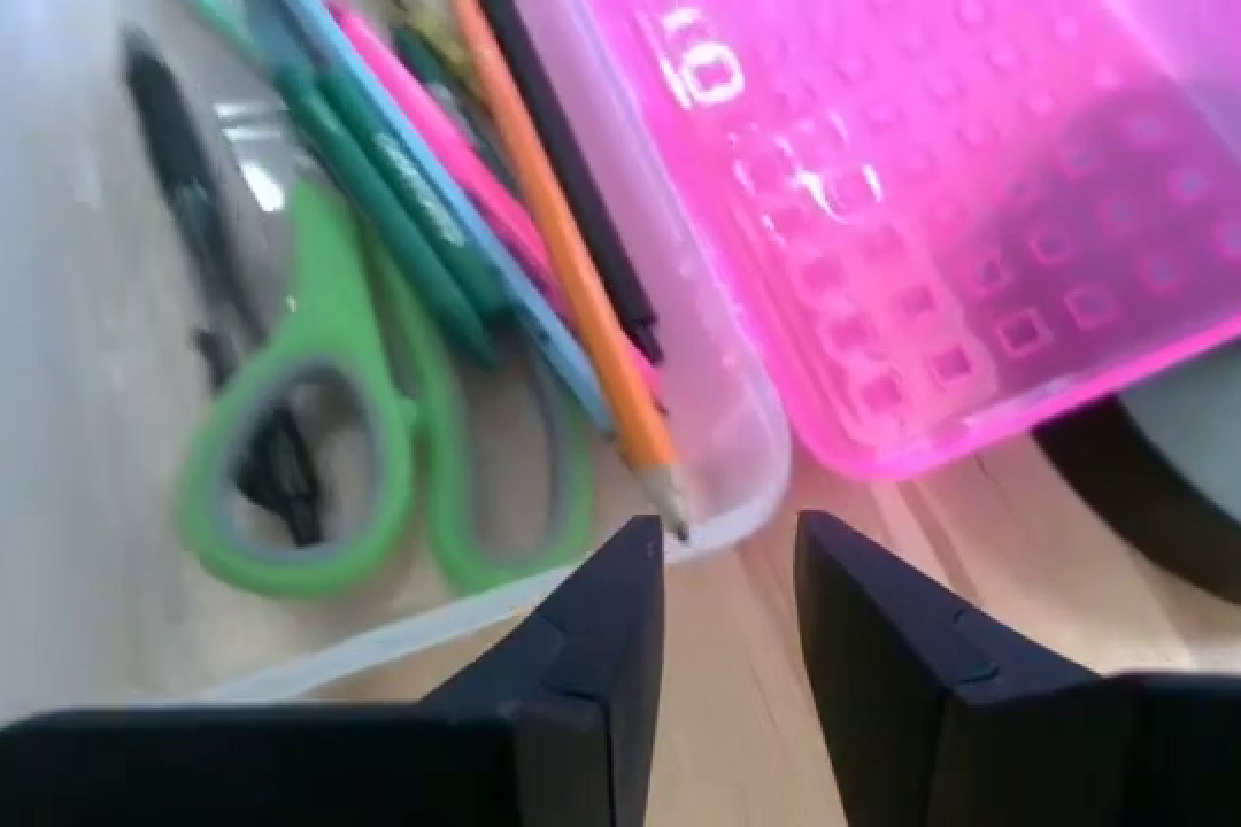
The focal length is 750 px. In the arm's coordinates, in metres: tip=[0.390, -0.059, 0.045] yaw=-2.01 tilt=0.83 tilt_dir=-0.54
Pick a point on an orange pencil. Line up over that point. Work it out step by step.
Orange pencil: pixel (649, 449)
Where the gripper would land: (677, 615)
Error right in the picture: about -0.009 m
Error up in the picture: about 0.028 m
Picture right, in the arm's axes = (cos(yaw), sin(yaw)) = (cos(-2.01), sin(-2.01)) = (-0.425, -0.905)
Picture up, in the arm's axes = (-sin(yaw), cos(yaw)) = (0.905, -0.425)
Move = error right * picture right + error up * picture up = -0.009 * (-0.425, -0.905) + 0.028 * (0.905, -0.425) = (0.029, -0.004) m
Goal = tip + move = (0.390, -0.059) + (0.029, -0.004) = (0.419, -0.063) m
Length of the move = sqrt(0.029^2 + (-0.004)^2) = 0.029 m
Lined up before moving (within 0.02 m)? 0.029 >= 0.02, so no
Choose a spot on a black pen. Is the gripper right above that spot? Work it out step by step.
Black pen: pixel (276, 469)
Where the gripper would land: (677, 615)
Error right in the picture: about -0.078 m
Error up in the picture: about 0.021 m
Picture right, in the arm's axes = (cos(yaw), sin(yaw)) = (cos(-2.01), sin(-2.01)) = (-0.425, -0.905)
Picture up, in the arm's axes = (-sin(yaw), cos(yaw)) = (0.905, -0.425)
Move = error right * picture right + error up * picture up = -0.078 * (-0.425, -0.905) + 0.021 * (0.905, -0.425) = (0.052, 0.062) m
Goal = tip + move = (0.390, -0.059) + (0.052, 0.062) = (0.442, 0.003) m
Length of the move = sqrt(0.052^2 + 0.062^2) = 0.081 m
Lined up (within 0.02 m)? 0.081 >= 0.02, so no
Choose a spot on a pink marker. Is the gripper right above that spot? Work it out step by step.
Pink marker: pixel (495, 203)
Where the gripper would land: (677, 615)
Error right in the picture: about -0.044 m
Error up in the picture: about 0.084 m
Picture right, in the arm's axes = (cos(yaw), sin(yaw)) = (cos(-2.01), sin(-2.01)) = (-0.425, -0.905)
Picture up, in the arm's axes = (-sin(yaw), cos(yaw)) = (0.905, -0.425)
Move = error right * picture right + error up * picture up = -0.044 * (-0.425, -0.905) + 0.084 * (0.905, -0.425) = (0.095, 0.004) m
Goal = tip + move = (0.390, -0.059) + (0.095, 0.004) = (0.485, -0.055) m
Length of the move = sqrt(0.095^2 + 0.004^2) = 0.095 m
Lined up (within 0.02 m)? 0.095 >= 0.02, so no
